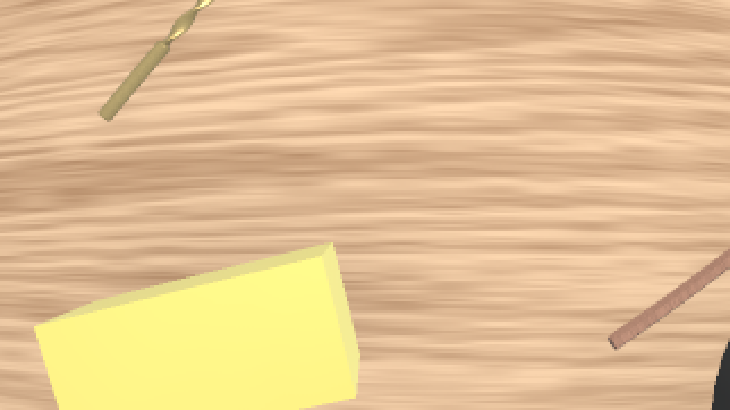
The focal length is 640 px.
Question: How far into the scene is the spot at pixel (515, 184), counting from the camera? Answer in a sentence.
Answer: It's about 5.7 inches away.

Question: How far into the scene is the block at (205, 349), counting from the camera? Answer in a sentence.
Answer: It's about 4.5 inches away.

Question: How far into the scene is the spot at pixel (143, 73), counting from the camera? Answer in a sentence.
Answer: It's about 5.6 inches away.

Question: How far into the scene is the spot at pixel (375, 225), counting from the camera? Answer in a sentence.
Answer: It's about 5.7 inches away.

